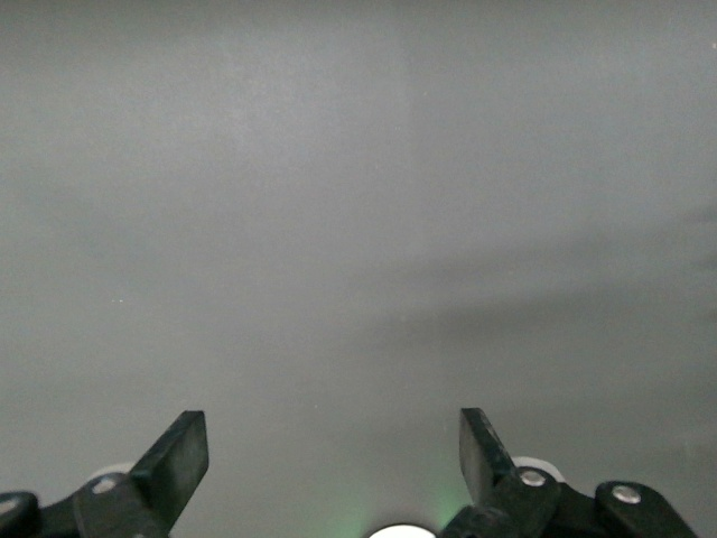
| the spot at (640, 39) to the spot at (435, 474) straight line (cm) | 64.2 |
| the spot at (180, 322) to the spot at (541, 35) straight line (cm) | 59.0 |
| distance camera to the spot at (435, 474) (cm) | 65.8 |
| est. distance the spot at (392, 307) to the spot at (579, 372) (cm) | 28.7 |
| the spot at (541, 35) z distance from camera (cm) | 51.3 |
